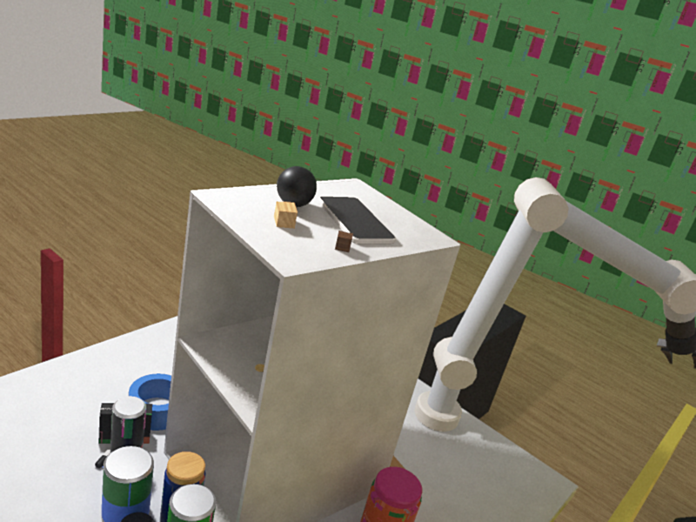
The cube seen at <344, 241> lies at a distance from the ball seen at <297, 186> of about 12.5 centimetres.
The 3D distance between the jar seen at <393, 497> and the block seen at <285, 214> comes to 48.6 centimetres.
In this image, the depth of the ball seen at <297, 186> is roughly 92.0 centimetres.
